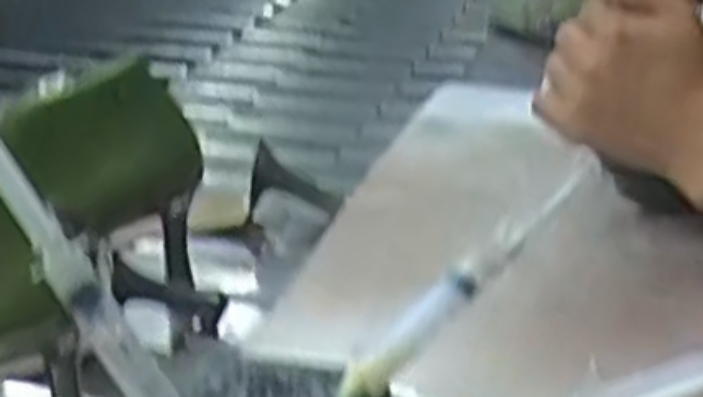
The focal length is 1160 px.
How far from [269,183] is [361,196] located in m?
0.089

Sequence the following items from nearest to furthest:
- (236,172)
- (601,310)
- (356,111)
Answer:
(601,310) < (236,172) < (356,111)

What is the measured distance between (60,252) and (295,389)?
0.401 feet

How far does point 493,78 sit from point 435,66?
0.083 metres

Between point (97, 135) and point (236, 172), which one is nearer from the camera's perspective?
point (97, 135)

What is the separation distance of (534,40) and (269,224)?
0.409 metres

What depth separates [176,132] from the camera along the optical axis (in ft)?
2.333

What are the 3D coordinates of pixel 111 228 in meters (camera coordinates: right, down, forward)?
(-0.146, 0.018, 0.702)

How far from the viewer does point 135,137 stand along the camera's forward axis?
694 millimetres

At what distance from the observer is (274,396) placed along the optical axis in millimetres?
500

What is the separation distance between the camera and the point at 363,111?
111.0cm

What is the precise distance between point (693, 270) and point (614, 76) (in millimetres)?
120

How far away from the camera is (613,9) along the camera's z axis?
67.7cm

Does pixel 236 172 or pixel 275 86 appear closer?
pixel 236 172

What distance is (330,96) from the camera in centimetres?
114.4

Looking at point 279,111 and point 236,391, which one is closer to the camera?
point 236,391

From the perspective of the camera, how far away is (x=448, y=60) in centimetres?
125.7

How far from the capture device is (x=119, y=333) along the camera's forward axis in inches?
17.43

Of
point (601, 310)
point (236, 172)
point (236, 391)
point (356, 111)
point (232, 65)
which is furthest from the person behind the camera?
point (232, 65)

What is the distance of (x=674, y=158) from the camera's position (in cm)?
66.2

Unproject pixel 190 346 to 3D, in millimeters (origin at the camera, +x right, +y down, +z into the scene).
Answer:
(-100, 92, 713)

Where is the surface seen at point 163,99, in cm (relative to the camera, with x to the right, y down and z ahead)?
(-11.4, -6.0, 70.2)

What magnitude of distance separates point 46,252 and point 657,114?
0.354 meters
